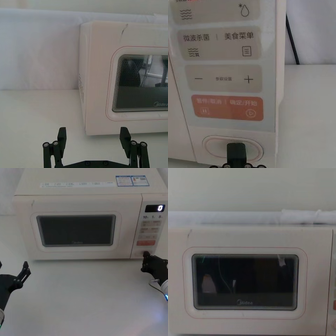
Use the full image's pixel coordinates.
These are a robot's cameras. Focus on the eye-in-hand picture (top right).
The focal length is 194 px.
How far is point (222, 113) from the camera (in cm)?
15.9
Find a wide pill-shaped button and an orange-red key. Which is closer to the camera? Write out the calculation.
Wide pill-shaped button: at (215, 148), depth ~ 18.1 cm
Orange-red key: at (227, 108), depth ~ 15.5 cm
Comparison: 15.5 < 18.1
Answer: orange-red key
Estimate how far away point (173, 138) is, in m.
0.189
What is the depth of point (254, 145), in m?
0.168
